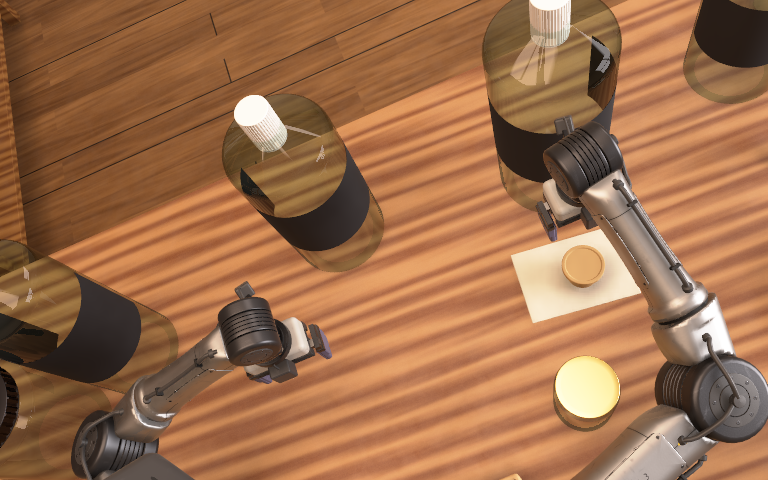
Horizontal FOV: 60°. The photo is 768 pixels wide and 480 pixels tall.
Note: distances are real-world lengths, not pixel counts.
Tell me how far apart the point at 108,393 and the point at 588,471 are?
3.279 ft

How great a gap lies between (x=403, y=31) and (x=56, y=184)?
1484mm

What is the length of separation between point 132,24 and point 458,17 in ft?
4.643

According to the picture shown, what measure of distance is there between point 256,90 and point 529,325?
1.721 m

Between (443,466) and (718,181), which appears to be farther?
(718,181)

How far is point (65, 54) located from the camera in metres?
2.908

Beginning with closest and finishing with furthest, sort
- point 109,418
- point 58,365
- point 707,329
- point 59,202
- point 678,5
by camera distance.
1. point 707,329
2. point 109,418
3. point 58,365
4. point 678,5
5. point 59,202

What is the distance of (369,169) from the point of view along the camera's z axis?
1.434m

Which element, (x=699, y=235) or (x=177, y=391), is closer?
(x=177, y=391)

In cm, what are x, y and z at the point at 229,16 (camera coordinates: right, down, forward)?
(-63.8, -92.3, 276.9)

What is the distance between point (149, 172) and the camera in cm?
256.2

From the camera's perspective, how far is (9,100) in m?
2.613

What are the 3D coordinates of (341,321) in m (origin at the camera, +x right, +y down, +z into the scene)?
(-0.084, 0.160, 1.320)

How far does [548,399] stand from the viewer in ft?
3.861

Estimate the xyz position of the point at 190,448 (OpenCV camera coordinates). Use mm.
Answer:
(-373, 402, 1294)

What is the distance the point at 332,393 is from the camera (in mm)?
1270

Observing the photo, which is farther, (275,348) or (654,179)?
(654,179)

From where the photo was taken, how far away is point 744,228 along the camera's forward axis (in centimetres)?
120.9

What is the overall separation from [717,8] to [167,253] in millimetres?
1167

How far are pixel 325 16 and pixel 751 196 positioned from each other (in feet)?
6.127

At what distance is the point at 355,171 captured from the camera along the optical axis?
1.171 m

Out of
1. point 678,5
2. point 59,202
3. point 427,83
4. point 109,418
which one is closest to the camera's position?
point 109,418

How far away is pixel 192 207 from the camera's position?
1.502m
